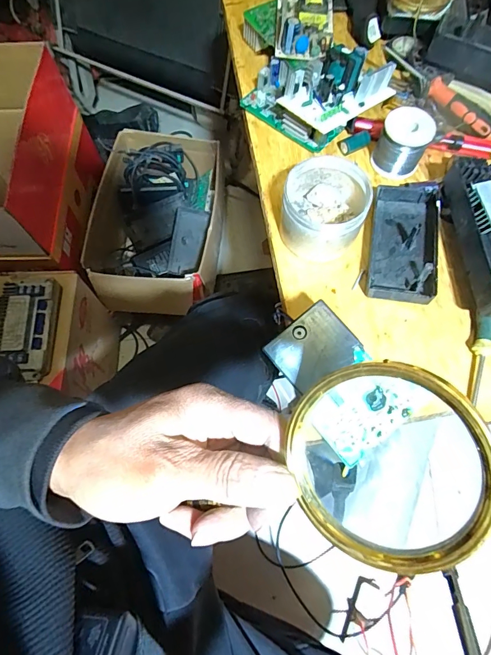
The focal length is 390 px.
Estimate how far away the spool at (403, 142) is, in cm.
43.2
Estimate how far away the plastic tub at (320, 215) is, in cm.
39.2
